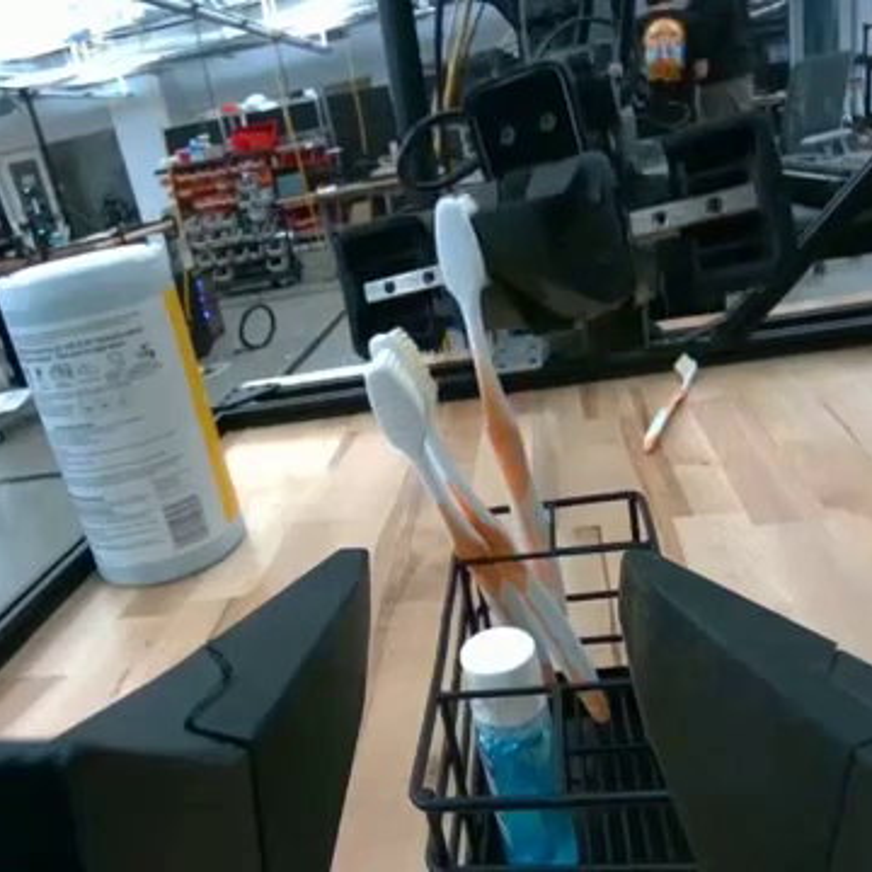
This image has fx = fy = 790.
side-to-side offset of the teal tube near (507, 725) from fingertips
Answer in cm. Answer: About 1.5 cm to the right.
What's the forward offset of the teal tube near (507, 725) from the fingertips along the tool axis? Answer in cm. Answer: The teal tube near (507, 725) is 9.4 cm ahead.
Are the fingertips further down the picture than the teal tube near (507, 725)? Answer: No.
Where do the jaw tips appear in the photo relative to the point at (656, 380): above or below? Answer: In the photo, the jaw tips are below the point at (656, 380).
